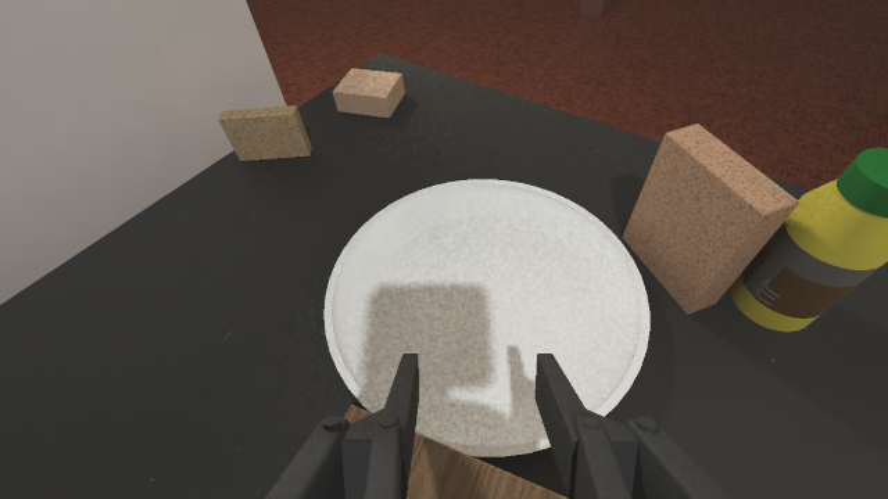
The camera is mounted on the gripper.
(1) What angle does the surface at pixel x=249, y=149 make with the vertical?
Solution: 0 deg
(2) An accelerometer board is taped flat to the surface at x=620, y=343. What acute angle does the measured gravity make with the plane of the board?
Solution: 67 deg
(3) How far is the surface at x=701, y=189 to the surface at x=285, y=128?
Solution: 29.2 cm
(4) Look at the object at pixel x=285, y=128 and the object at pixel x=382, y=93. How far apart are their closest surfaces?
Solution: 5.5 cm
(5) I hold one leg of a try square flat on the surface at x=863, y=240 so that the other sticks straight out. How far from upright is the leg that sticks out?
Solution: 67 deg
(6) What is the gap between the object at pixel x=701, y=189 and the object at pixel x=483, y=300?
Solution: 1.2 cm
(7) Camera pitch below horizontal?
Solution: 51 deg
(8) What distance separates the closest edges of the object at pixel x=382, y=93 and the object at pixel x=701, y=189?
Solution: 22.8 cm
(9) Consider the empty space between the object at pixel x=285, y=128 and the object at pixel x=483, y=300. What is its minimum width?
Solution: 10.7 cm
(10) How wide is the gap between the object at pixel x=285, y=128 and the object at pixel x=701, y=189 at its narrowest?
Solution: 25.6 cm
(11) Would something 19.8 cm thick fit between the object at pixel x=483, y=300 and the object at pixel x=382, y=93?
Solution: No
